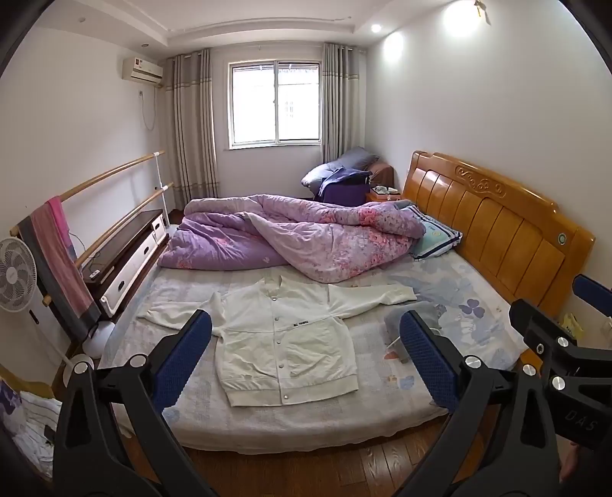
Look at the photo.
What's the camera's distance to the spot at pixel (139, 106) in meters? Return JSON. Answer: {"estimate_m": 2.07}
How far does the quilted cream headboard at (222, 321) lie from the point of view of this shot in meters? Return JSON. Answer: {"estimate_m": null}
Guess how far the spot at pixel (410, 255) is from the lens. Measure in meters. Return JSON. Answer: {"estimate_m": 1.45}
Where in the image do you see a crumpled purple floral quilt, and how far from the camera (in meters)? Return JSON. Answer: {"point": [291, 237], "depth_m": 1.33}
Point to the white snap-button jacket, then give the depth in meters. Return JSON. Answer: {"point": [283, 344], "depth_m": 0.86}
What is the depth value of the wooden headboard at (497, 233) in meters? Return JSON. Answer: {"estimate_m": 1.07}
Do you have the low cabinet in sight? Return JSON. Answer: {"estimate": true}
